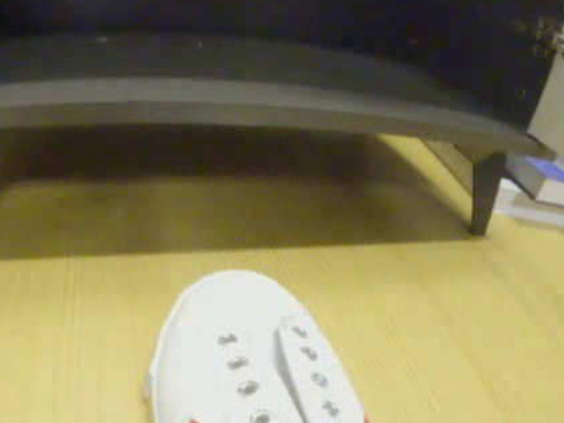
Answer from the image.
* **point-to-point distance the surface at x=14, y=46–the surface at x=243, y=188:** 0.264 m
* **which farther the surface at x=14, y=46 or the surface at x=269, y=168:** the surface at x=269, y=168
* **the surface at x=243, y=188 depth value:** 0.393 m
